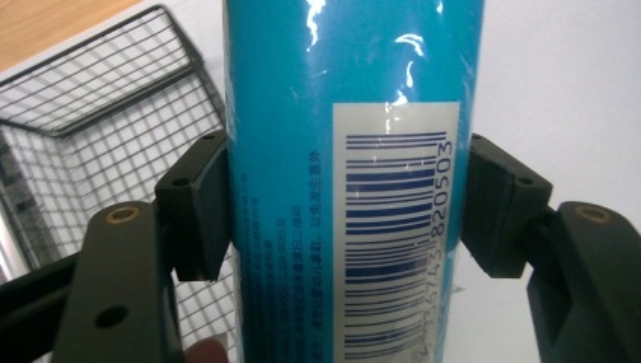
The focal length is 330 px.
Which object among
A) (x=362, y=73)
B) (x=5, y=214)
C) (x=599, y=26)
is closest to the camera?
(x=362, y=73)

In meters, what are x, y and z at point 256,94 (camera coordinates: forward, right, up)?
(0.072, -0.014, 0.019)

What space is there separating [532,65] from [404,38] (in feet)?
0.946

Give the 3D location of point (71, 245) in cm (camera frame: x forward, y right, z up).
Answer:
(27.0, -20.6, -5.3)

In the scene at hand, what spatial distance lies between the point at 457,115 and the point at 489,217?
0.104ft

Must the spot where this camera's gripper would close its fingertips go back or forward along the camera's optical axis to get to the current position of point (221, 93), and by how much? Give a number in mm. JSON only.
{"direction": "forward", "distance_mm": 172}

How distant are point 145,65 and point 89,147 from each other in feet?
0.277

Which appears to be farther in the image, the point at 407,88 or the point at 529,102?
the point at 529,102

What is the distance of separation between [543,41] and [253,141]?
323mm

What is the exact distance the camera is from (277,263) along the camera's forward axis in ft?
0.255

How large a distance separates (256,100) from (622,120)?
34.9 centimetres

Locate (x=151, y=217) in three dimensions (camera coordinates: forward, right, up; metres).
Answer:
(0.073, -0.038, -0.008)

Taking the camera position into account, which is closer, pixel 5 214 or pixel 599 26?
pixel 5 214

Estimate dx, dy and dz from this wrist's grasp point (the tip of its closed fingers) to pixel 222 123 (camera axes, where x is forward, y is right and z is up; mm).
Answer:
(170, -87, 45)

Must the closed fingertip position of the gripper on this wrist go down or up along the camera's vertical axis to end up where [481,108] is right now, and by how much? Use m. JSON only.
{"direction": "up", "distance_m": 0.059}

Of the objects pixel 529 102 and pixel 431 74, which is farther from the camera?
pixel 529 102

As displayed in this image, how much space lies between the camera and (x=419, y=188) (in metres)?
0.074

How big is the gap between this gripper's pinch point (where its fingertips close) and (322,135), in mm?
39

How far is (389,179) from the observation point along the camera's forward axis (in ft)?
0.234

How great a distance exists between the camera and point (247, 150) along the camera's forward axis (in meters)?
0.077

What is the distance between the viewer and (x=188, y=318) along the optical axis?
0.862ft

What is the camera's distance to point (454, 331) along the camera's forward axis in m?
0.266

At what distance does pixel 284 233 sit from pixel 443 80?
0.160 feet

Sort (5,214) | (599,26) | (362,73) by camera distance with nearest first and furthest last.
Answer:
(362,73) → (5,214) → (599,26)

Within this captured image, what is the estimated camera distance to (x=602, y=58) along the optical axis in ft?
0.944

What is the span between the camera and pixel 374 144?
0.228 feet

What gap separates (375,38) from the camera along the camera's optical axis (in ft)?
0.213
